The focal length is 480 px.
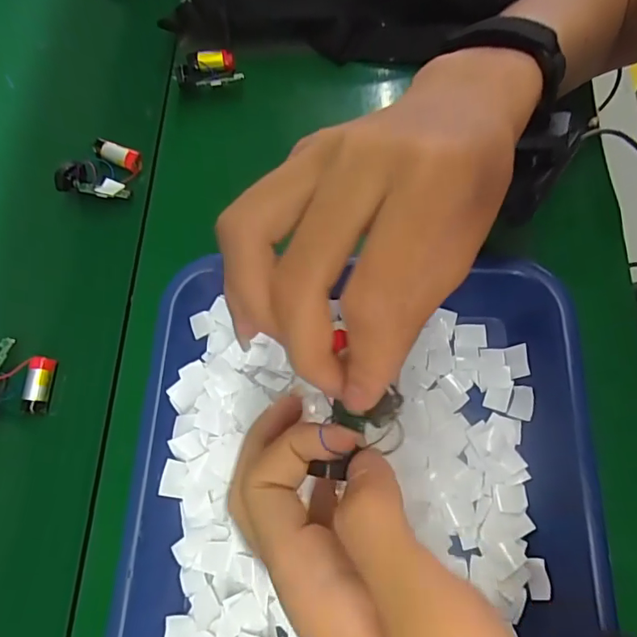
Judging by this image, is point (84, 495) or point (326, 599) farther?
point (84, 495)

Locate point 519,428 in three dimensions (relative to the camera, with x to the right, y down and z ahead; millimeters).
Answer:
(121, 66, 297)

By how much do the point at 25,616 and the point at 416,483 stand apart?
10.40 inches

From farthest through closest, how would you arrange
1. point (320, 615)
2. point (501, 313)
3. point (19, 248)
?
point (19, 248) > point (501, 313) > point (320, 615)

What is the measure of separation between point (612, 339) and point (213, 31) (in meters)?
0.394

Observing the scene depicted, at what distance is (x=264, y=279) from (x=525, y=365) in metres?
0.211

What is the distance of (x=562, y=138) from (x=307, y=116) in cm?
27.2

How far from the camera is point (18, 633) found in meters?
0.306

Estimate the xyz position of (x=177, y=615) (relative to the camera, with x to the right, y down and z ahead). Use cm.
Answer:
(-7.9, 16.5, 27.3)

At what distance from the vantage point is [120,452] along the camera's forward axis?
1.212 ft

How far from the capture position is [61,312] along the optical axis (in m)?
0.358

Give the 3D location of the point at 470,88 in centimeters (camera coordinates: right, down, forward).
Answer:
(5.9, -8.9, 18.7)

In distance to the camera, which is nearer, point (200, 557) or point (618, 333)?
point (200, 557)

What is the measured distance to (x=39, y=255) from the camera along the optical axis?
0.360 meters

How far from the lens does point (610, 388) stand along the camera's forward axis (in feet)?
1.086

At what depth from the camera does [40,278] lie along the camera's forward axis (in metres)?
0.355

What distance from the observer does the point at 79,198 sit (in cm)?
36.5

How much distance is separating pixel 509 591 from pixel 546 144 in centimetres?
23.5

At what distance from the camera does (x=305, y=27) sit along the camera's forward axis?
1.291ft

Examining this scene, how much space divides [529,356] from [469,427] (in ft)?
0.189

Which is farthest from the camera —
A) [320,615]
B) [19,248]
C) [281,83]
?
[281,83]

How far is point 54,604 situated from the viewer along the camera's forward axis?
32.1 cm

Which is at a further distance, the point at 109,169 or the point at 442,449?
the point at 109,169
